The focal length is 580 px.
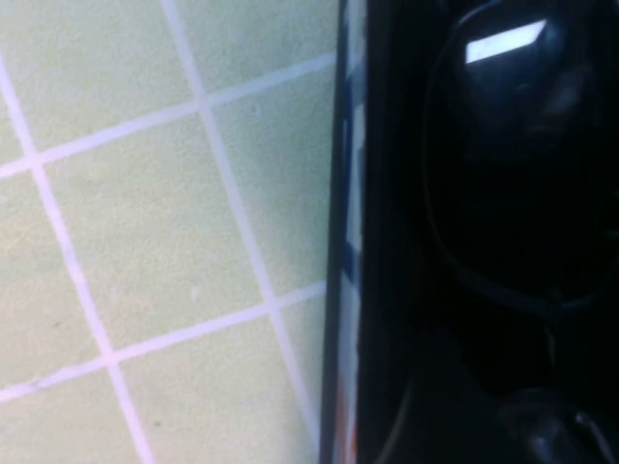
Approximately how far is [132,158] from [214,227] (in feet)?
0.078

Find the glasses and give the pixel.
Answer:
[503,98]

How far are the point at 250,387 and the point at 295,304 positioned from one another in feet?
0.073

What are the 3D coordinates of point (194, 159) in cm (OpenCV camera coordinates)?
(-2.6, -1.9, 13.4)

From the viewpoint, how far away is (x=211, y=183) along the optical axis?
134mm

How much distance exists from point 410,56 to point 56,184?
0.083 m

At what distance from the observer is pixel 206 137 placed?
133mm

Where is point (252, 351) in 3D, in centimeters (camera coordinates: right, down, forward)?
(-1.3, 2.5, 13.8)

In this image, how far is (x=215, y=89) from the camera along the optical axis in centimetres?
13.2

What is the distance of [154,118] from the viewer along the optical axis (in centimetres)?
13.2

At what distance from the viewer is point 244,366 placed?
13.8 cm

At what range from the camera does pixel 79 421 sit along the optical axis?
0.137 metres

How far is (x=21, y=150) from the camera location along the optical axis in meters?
0.132

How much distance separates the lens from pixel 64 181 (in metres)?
0.133
